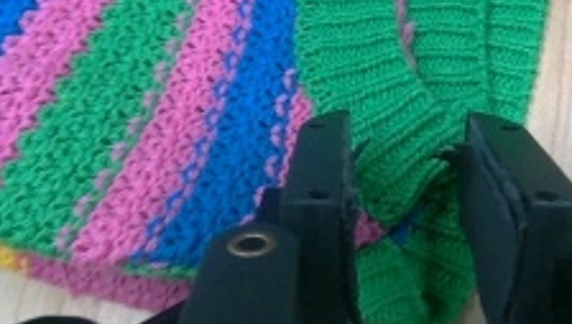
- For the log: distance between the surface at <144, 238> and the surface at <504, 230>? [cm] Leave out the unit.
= 6.6
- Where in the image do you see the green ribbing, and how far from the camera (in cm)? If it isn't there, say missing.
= <407, 162>, 10.0cm
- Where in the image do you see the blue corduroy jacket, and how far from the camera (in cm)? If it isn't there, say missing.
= missing
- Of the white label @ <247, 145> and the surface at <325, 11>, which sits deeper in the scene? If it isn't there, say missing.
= missing
